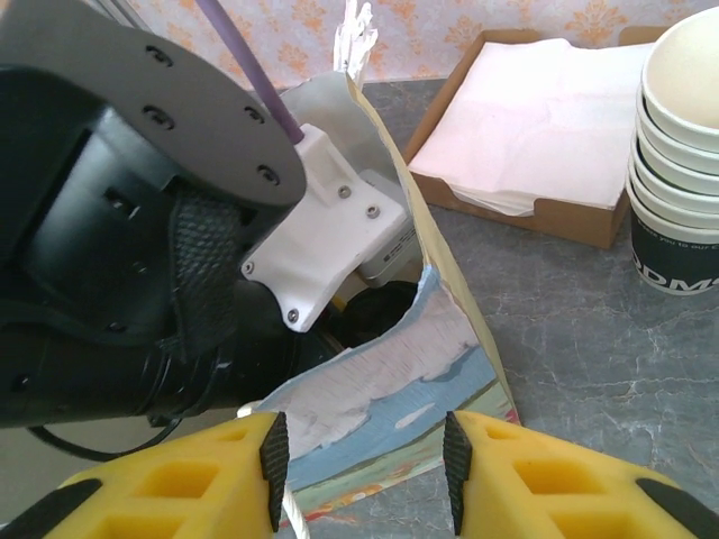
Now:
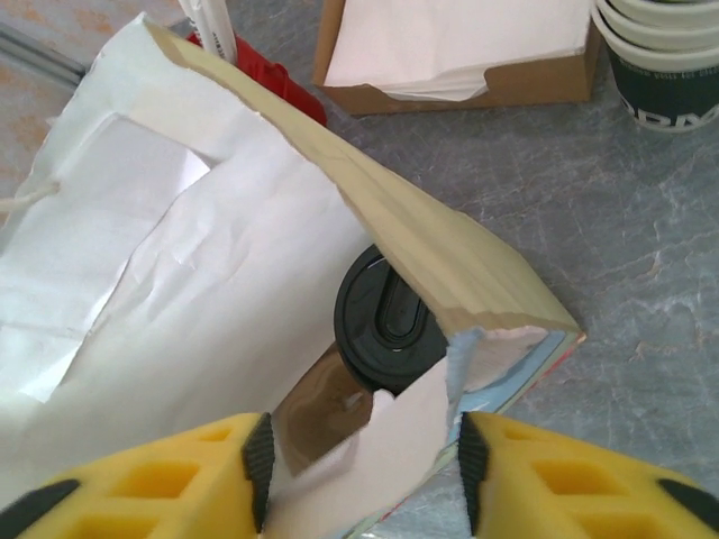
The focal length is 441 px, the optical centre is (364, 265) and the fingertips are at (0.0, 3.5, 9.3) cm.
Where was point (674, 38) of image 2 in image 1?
[679, 214]
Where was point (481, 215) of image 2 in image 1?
[498, 309]
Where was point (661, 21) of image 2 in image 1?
[672, 200]
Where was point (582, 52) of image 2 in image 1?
[612, 209]
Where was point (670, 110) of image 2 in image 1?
[667, 272]
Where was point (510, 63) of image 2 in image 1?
[556, 200]
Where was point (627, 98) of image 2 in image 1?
[637, 252]
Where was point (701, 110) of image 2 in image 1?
[691, 280]
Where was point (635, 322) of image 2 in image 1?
[602, 434]
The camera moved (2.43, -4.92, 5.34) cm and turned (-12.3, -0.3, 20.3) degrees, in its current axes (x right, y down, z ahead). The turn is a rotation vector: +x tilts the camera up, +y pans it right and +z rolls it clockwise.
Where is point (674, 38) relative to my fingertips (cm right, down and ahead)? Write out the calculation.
Same point in image 1: (679, 214)
Lens distortion: small
Without the rotation = (679, 214) rotated by (12.3, 0.3, -20.3) degrees = (650, -3)
Parallax in y = -3 − 38 = -41 px
Pixels from centre = -3 − 265 = -268 px
Depth = (focal length × move down − pixels from centre × move ahead) ÷ parallax = (441 × (-4.92) − (-268) × 5.34) ÷ (-41) = (-2169.72 − (-1431.12)) ÷ (-41) = -738.6 ÷ (-41) = 18.0 cm
Right of the camera ≈ 12.8 cm
Down from the camera ≈ -9.4 cm
From the fingertips = (right, down, depth) − fingertips = (12.8, -9.4, 18.0) − (0.0, 3.5, 9.3) = (12.8, -12.9, 8.7) cm
If I closed now, would that point be between the fingertips? no
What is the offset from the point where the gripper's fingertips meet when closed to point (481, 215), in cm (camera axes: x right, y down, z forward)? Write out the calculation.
Same point in image 1: (498, 309)
Lens distortion: small
Without the rotation = (498, 309) rotated by (12.3, 0.3, -20.3) degrees = (493, 165)
Parallax in y = 165 − 215 = -50 px
Pixels from centre = 165 − 265 = -100 px
Depth = (focal length × move down − pixels from centre × move ahead) ÷ parallax = (441 × (-4.92) − (-100) × 5.34) ÷ (-50) = (-2169.72 − (-534)) ÷ (-50) = -1635.72 ÷ (-50) = 32.7 cm
Right of the camera = (x − centre x) × depth ÷ focal length = (481 − 364) × 32.7 ÷ 441 = 8.7 cm
Down from the camera = (y − centre y) × depth ÷ focal length = (215 − 265) × 32.7 ÷ 441 = -3.7 cm
From the fingertips = (right, down, depth) − fingertips = (8.7, -3.7, 32.7) − (0.0, 3.5, 9.3) = (8.7, -7.2, 23.4) cm
If I closed now, would that point be between the fingertips? no
